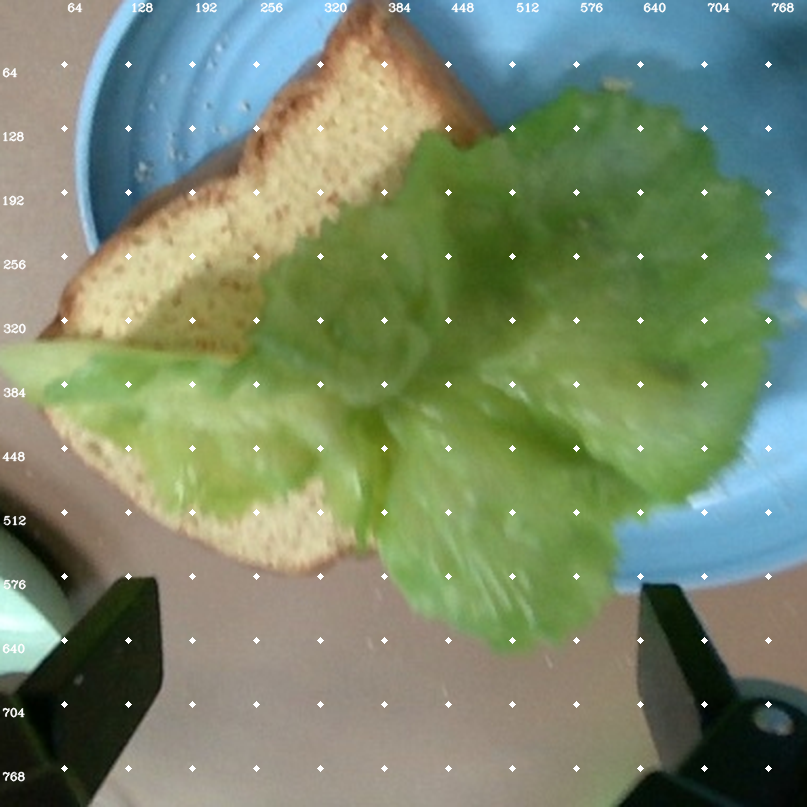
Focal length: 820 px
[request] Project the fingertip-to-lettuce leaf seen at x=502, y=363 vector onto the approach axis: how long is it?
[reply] ~0.9 centimeters
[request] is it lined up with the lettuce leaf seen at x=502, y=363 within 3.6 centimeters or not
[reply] No
